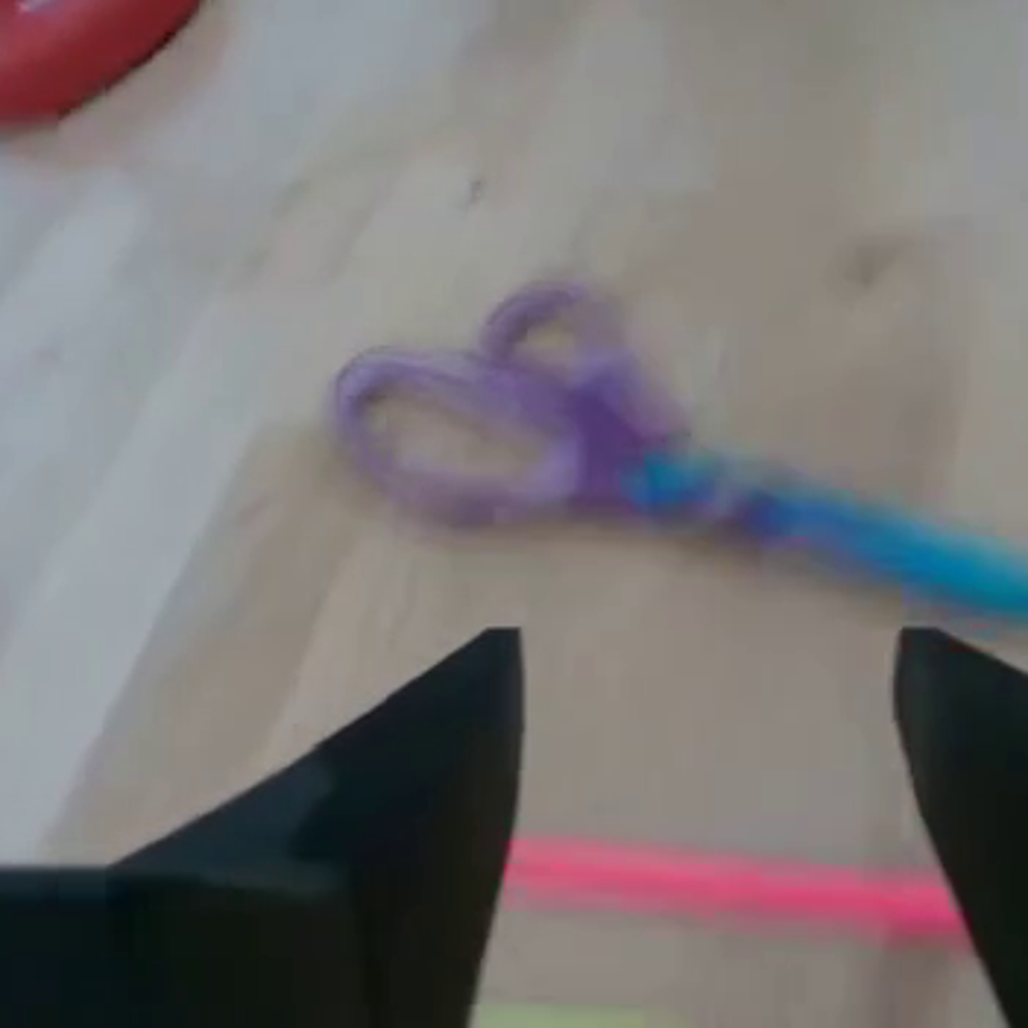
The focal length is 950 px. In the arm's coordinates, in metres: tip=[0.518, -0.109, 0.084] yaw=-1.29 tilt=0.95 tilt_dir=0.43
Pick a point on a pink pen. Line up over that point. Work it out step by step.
Pink pen: pixel (710, 883)
Where the gripper would land: (779, 853)
Offset right in the picture ~ -0.014 m
Offset up in the picture ~ -0.004 m
Picture right, in the arm's axes = (cos(yaw), sin(yaw)) = (cos(-1.29), sin(-1.29)) = (0.277, -0.961)
Picture up, in the arm's axes = (-sin(yaw), cos(yaw)) = (0.961, 0.277)
Move = offset right * picture right + offset up * picture up = -0.014 * (0.277, -0.961) + (-0.004) * (0.961, 0.277) = (-0.008, 0.012) m
Target = tip + move = (0.518, -0.109) + (-0.008, 0.012) = (0.510, -0.097) m
Distance to move = sqrt((-0.008)**2 + 0.012**2) = 0.014 m
Lined up before moving (within 0.02 m)? 0.014 < 0.02, so yes
